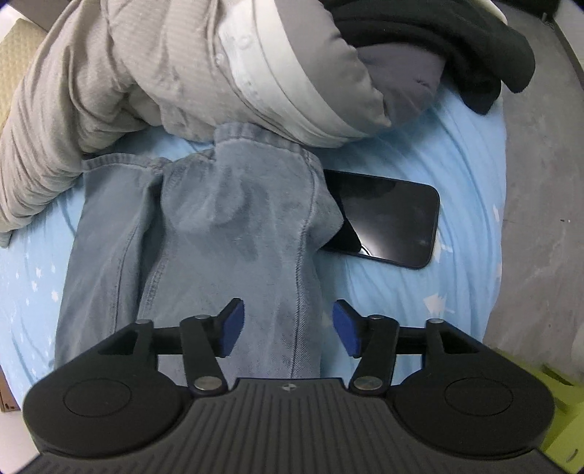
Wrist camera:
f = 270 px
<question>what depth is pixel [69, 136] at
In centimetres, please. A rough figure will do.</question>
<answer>25 cm.</answer>
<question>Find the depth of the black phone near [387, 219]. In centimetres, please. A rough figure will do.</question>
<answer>22 cm.</answer>
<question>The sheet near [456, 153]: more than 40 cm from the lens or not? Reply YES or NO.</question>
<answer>NO.</answer>
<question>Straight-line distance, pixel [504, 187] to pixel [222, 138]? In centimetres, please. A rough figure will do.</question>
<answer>26 cm.</answer>
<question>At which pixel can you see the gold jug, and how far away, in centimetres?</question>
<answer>Not in view.</answer>
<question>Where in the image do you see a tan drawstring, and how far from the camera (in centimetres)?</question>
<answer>Not in the image.</answer>
